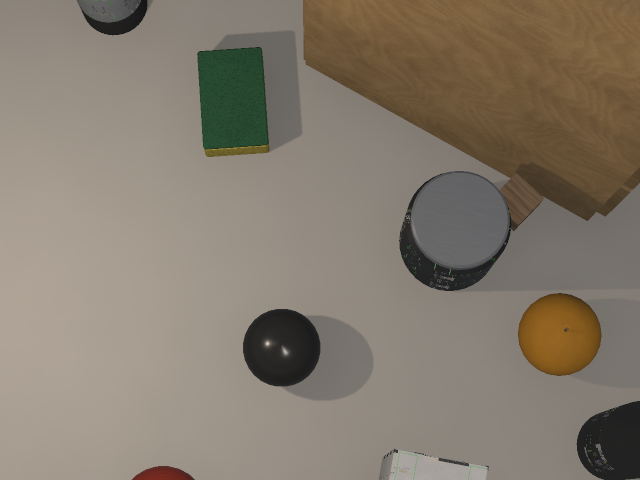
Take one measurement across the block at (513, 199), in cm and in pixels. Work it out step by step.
Physical size ≈ 3.3 cm
Endpoints: (502, 188), (528, 214)
Size in the image = √((528 - 502)² + (214 - 188)²) = 37 px
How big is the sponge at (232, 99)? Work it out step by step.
Physical size ≈ 9.3 cm
Endpoints: (229, 49), (236, 154)
Size in the image = √((236 - 229)² + (154 - 49)²) = 105 px
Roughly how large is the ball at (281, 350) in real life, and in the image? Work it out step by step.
Physical size ≈ 6.5 cm
Endpoints: (281, 309), (281, 386)
Size in the image = 386 - 309 = 77 px
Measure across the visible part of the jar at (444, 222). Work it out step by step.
Physical size ≈ 8.6 cm
Endpoints: (412, 199), (495, 261)
Size in the image = √((495 - 412)² + (261 - 199)²) = 104 px
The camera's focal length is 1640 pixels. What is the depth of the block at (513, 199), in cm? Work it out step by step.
Depth = focal length · physical size / size in the image = 1640 · 3.3 / 37 = 146.3 cm
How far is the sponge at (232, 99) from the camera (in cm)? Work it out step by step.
Depth = focal length · physical size / size in the image = 1640 · 9.3 / 105 = 145.3 cm
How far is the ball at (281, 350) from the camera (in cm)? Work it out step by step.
Depth = focal length · physical size / size in the image = 1640 · 6.5 / 77 = 138.4 cm
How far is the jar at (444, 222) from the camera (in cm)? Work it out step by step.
Depth = focal length · physical size / size in the image = 1640 · 8.6 / 104 = 135.6 cm
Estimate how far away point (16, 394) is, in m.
1.432
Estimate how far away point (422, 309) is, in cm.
144.6
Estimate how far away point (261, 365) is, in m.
1.381
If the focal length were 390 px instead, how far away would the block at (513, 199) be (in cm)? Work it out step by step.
Depth = focal length · physical size / size in the image = 390 · 3.3 / 37 = 34.8 cm
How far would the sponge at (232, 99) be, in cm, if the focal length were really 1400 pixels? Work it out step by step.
Depth = focal length · physical size / size in the image = 1400 · 9.3 / 105 = 124.0 cm
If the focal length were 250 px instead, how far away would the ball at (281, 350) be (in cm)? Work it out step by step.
Depth = focal length · physical size / size in the image = 250 · 6.5 / 77 = 21.1 cm
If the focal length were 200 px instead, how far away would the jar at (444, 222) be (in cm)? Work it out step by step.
Depth = focal length · physical size / size in the image = 200 · 8.6 / 104 = 16.5 cm
